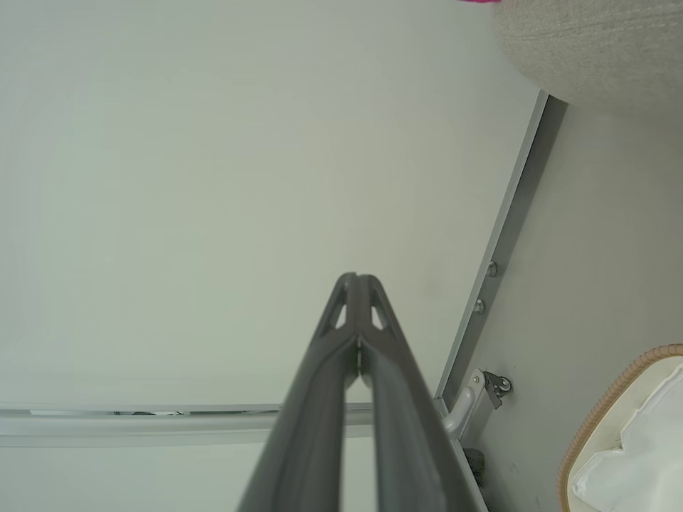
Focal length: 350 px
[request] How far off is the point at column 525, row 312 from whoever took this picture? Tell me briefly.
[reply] It's roughly 72.7 cm from the lens.
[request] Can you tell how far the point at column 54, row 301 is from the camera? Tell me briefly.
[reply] Depth: 67.9 cm.
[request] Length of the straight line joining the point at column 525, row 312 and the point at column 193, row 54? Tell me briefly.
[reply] It comes to 77.4 cm.
